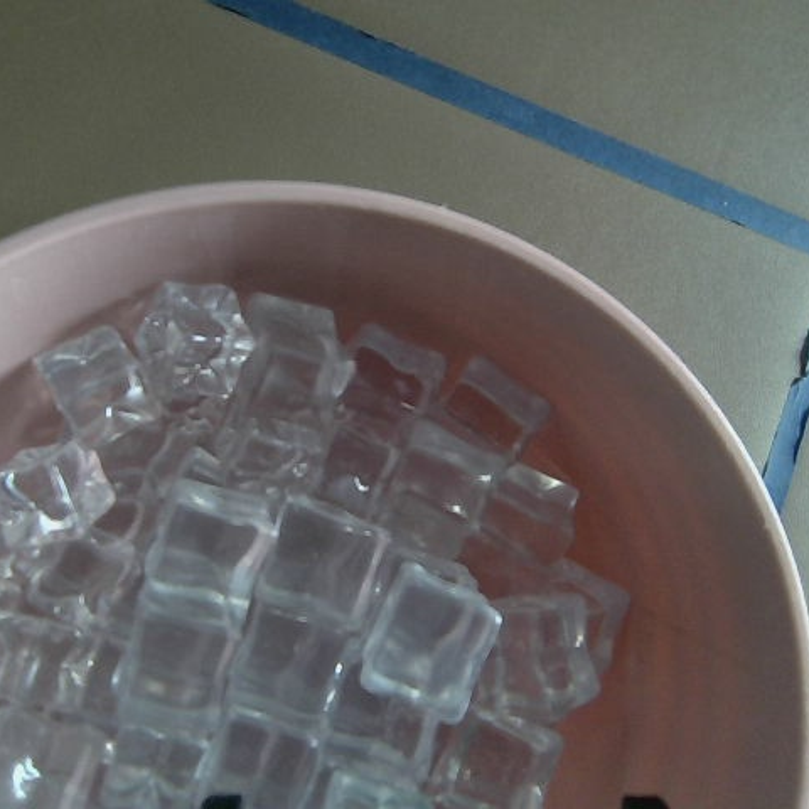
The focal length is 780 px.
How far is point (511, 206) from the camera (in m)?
0.24
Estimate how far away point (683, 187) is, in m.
0.25
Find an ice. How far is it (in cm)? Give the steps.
Pixel: (430, 641)
Edges: (406, 698), (453, 584)
Span in pixels = √((453 - 406)² + (698 - 584)²) = 123 px
Actual span ≈ 2.8 cm
Distance from the camera = focal length · actual span / span in pixels = 780 · 2.8 / 123 = 17.8 cm
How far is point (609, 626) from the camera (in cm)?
19.2
